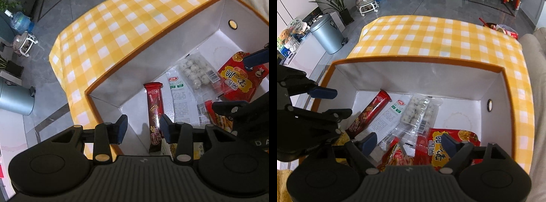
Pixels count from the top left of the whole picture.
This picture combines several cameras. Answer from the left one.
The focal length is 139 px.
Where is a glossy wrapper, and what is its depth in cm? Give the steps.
Pixel: (154, 109)
Edge pixels: (153, 82), (158, 151)
Apparent size = √((158 − 153)² + (151 − 82)²) = 69 px
Actual size ≈ 12.5 cm
Distance from the camera = focal length × actual size ÷ apparent size = 139 × 12.5 ÷ 69 = 25.2 cm
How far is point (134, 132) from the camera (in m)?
0.248
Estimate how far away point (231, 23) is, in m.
0.221
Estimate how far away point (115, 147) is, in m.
0.146
